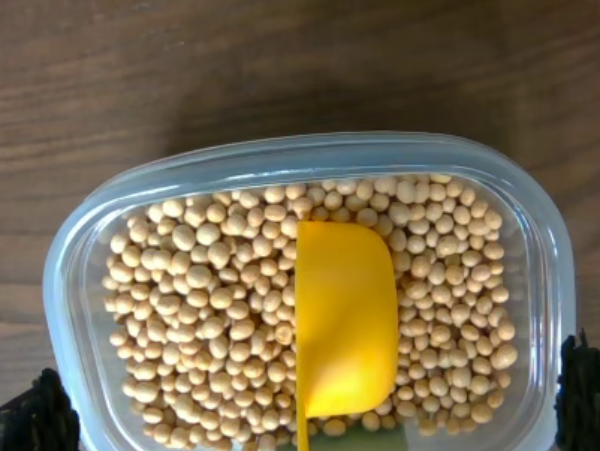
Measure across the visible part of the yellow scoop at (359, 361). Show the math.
Real size ≈ 3.1 cm
Endpoints: (296, 362), (395, 361)
Size in the image = √((395 - 296)² + (362 - 361)²) = 99 px
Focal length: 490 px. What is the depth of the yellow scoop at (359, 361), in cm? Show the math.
Depth = focal length × real size / size in the image = 490 × 3.1 / 99 = 15.3 cm
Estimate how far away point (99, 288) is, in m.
0.162
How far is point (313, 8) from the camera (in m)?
0.193
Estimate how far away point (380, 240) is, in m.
0.158
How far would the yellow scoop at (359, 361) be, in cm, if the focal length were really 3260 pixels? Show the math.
Depth = focal length × real size / size in the image = 3260 × 3.1 / 99 = 102.1 cm
